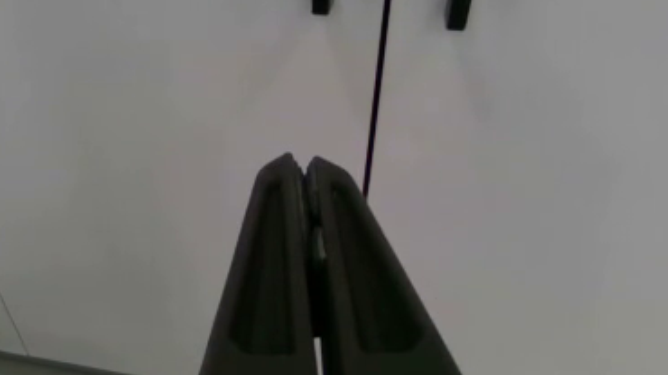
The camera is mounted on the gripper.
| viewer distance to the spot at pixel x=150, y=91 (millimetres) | 425 |
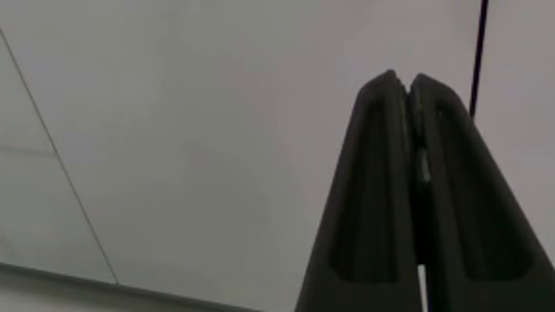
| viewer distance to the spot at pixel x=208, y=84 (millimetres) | 506 |
